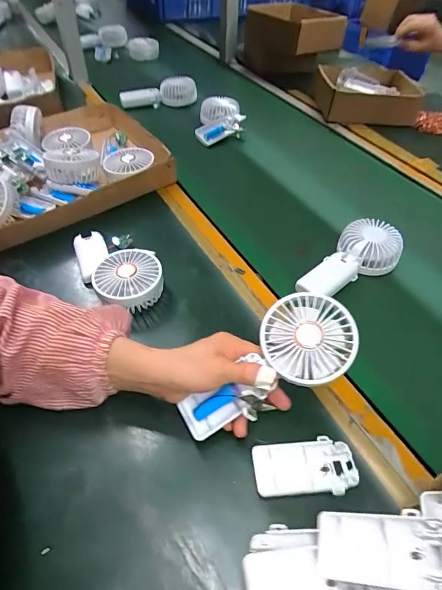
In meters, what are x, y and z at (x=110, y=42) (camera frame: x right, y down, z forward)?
(-0.384, -0.874, 1.313)

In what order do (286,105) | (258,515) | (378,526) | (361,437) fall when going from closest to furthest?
(378,526)
(258,515)
(361,437)
(286,105)

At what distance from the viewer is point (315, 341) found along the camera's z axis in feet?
1.146

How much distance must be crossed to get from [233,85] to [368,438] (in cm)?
113.1

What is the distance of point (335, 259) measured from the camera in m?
0.535

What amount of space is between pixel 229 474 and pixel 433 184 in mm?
681

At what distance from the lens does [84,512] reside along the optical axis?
0.347 m

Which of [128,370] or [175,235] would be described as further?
[175,235]

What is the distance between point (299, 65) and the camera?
1069 millimetres

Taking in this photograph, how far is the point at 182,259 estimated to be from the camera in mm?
551

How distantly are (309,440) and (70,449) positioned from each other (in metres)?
0.239

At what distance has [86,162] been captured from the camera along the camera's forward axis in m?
0.611

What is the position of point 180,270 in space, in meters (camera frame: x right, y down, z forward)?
(-0.058, -0.035, 0.544)

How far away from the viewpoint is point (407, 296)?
529 millimetres

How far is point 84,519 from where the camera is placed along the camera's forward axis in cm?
34.3

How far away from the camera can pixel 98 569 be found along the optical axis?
1.045 feet

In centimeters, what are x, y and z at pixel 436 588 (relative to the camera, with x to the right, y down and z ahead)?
(14.1, 19.3, 24.9)

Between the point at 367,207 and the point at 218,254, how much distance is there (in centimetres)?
39.8

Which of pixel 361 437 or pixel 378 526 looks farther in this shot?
pixel 361 437

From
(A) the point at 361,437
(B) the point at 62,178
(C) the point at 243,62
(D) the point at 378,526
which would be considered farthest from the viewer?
(C) the point at 243,62

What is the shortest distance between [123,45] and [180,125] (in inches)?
21.57

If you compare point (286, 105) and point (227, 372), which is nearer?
point (227, 372)

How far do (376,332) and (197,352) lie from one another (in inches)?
11.86
